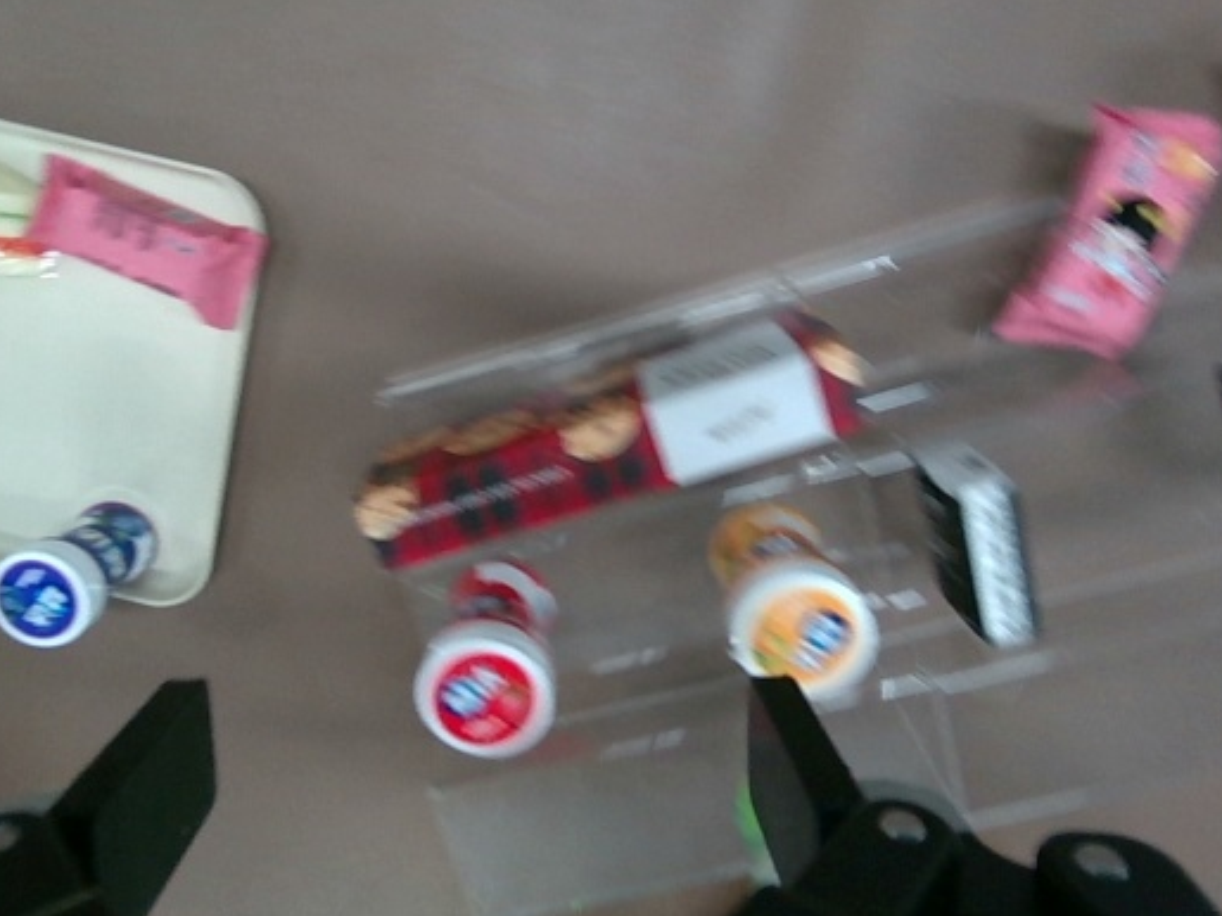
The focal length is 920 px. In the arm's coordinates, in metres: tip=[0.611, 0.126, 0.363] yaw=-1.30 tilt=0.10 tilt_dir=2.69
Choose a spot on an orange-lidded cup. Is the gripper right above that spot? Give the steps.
Orange-lidded cup: pixel (805, 622)
Spot straight below the gripper: (574, 333)
Error right in the picture ≈ 0.097 m
Error up in the picture ≈ -0.090 m
Picture right, in the arm's axes = (cos(yaw), sin(yaw)) = (cos(-1.30), sin(-1.30)) = (0.267, -0.964)
Picture up, in the arm's axes = (-sin(yaw), cos(yaw)) = (0.964, 0.267)
Move = error right × picture right + error up × picture up = 0.097 × (0.267, -0.964) + (-0.090) × (0.964, 0.267) = (-0.061, -0.118) m
Goal = tip + move = (0.611, 0.126) + (-0.061, -0.118) = (0.550, 0.008) m
Length of the move = √((-0.061)² + (-0.118)²) = 0.133 m
Lined up (within 0.02 m)? 0.133 ≥ 0.02, so no
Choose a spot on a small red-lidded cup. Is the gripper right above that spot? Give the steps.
Small red-lidded cup: pixel (485, 687)
Spot straight below the gripper: (574, 333)
Error right in the picture ≈ -0.032 m
Error up in the picture ≈ -0.120 m
Picture right, in the arm's axes = (cos(yaw), sin(yaw)) = (cos(-1.30), sin(-1.30)) = (0.267, -0.964)
Picture up, in the arm's axes = (-sin(yaw), cos(yaw)) = (0.964, 0.267)
Move = error right × picture right + error up × picture up = -0.032 × (0.267, -0.964) + (-0.120) × (0.964, 0.267) = (-0.124, -0.001) m
Goal = tip + move = (0.611, 0.126) + (-0.124, -0.001) = (0.487, 0.125) m
Length of the move = √((-0.124)² + (-0.001)²) = 0.124 m
Lined up (within 0.02 m)? 0.124 ≥ 0.02, so no
